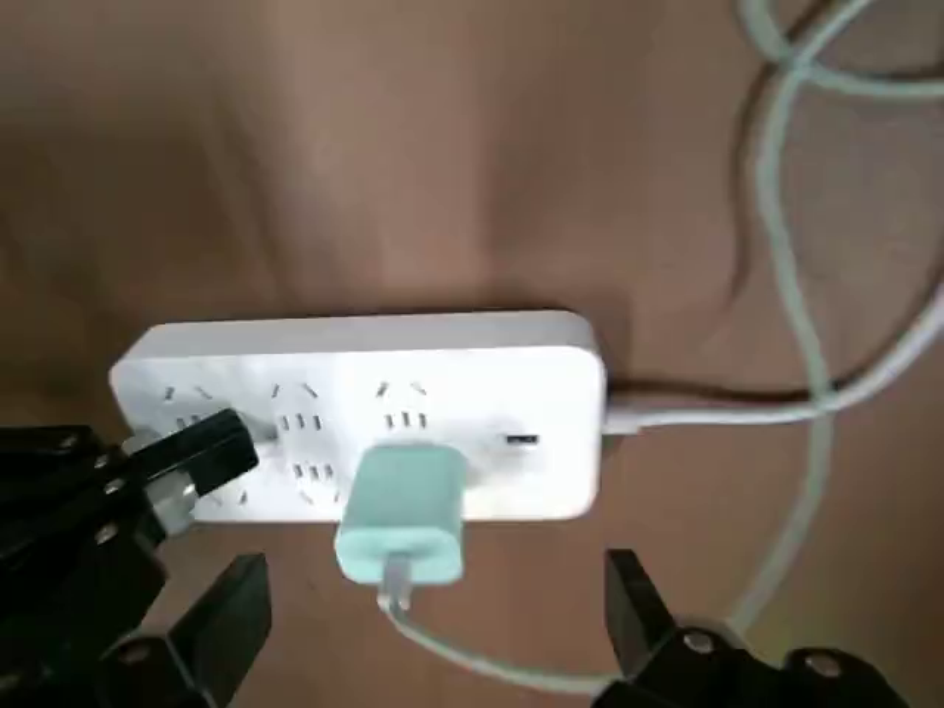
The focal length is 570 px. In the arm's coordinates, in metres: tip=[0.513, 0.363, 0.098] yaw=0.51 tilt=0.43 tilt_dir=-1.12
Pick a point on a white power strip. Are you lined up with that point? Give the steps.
White power strip: pixel (506, 387)
Going straight down, the gripper lands at: (455, 411)
Gap right in the image ~ 0.018 m
Gap up in the image ~ 0.012 m
Image right, in the arm's axes = (cos(yaw), sin(yaw)) = (cos(0.51), sin(0.51)) = (0.873, 0.488)
Image up, in the arm's axes = (-sin(yaw), cos(yaw)) = (-0.488, 0.873)
Move = gap right * image right + gap up * image up = 0.018 * (0.873, 0.488) + 0.012 * (-0.488, 0.873) = (0.010, 0.019) m
Target = tip + move = (0.513, 0.363) + (0.010, 0.019) = (0.523, 0.382) m
Length of the move = sqrt(0.010**2 + 0.019**2) = 0.021 m
Lined up (within 0.02 m)? 0.021 >= 0.02, so no
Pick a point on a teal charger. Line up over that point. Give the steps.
Teal charger: pixel (404, 505)
Going straight down, the gripper lands at: (455, 411)
Gap right in the image ~ -0.017 m
Gap up in the image ~ -0.019 m
Image right, in the arm's axes = (cos(yaw), sin(yaw)) = (cos(0.51), sin(0.51)) = (0.873, 0.488)
Image up, in the arm's axes = (-sin(yaw), cos(yaw)) = (-0.488, 0.873)
Move = gap right * image right + gap up * image up = -0.017 * (0.873, 0.488) + (-0.019) * (-0.488, 0.873) = (-0.006, -0.025) m
Target = tip + move = (0.513, 0.363) + (-0.006, -0.025) = (0.507, 0.338) m
Length of the move = sqrt((-0.006)**2 + (-0.025)**2) = 0.026 m
Lined up to begin with (within 0.02 m)? 0.026 >= 0.02, so no
